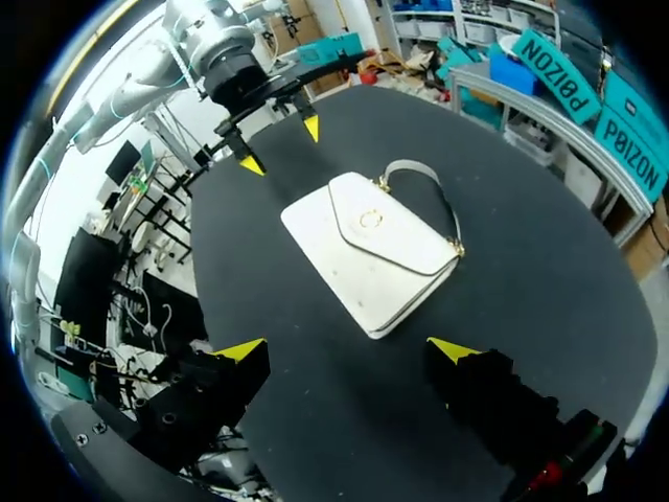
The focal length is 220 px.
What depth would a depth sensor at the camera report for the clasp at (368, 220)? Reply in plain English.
From the viewpoint of this photo, the clasp at (368, 220) is 25.3 centimetres away.

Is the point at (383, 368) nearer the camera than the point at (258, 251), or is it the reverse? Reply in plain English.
From the camera's viewpoint, the closer of the point at (383, 368) and the point at (258, 251) is the point at (383, 368).

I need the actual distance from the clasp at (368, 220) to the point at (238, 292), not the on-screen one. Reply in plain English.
Straight-line distance, the clasp at (368, 220) to the point at (238, 292): 23.7 centimetres.

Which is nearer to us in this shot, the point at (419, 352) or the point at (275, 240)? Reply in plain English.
Weighing the point at (419, 352) against the point at (275, 240) for camera distance, the nearer is the point at (419, 352).

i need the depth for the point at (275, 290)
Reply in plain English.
The camera sees the point at (275, 290) at a depth of 31.1 centimetres.

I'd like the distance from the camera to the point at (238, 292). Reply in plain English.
The point at (238, 292) sits 32.9 centimetres from the camera.

